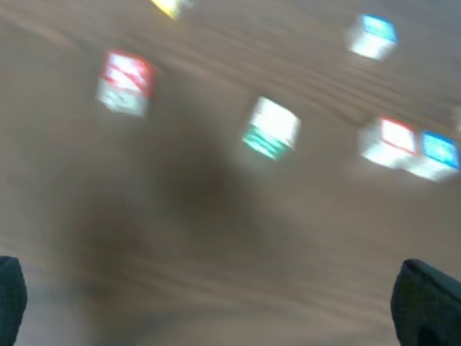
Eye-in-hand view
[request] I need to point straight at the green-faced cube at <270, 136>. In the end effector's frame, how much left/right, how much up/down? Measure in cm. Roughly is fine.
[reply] 5 right, 7 down
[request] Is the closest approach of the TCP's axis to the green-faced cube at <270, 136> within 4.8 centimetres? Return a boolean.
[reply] False
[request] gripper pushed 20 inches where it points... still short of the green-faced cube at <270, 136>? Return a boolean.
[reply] False
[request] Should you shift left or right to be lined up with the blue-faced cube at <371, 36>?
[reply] right
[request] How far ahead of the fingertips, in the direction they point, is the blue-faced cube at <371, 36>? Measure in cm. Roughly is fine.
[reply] 35
